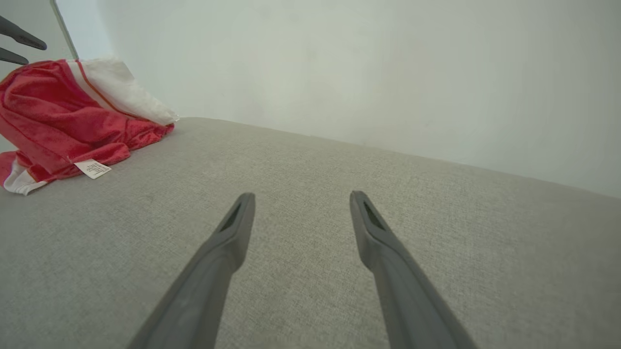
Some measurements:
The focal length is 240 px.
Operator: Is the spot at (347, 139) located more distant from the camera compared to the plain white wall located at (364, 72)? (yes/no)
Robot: yes
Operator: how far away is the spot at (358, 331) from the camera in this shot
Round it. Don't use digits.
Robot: thirteen centimetres
